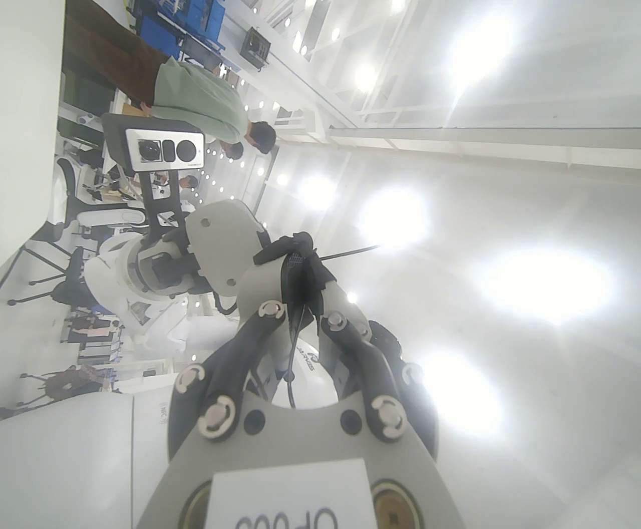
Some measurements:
Pixel x=461, y=86 is how far from the camera? Roughly is fine.
Roughly 3.3m from the viewpoint.

Pixel x=493, y=217 is how far from the camera? Roughly is fine.
Roughly 3.1m from the viewpoint.

Pixel x=114, y=212 is how far from the camera? Roughly is fine.
Roughly 2.2m from the viewpoint.

Pixel x=376, y=99 is how far from the camera? Roughly is fine.
Roughly 4.3m from the viewpoint.

Pixel x=431, y=346 is how far from the camera? Roughly is fine.
Roughly 3.6m from the viewpoint.

Pixel x=540, y=484 is how far from the camera? Roughly is fine.
Roughly 2.9m from the viewpoint.

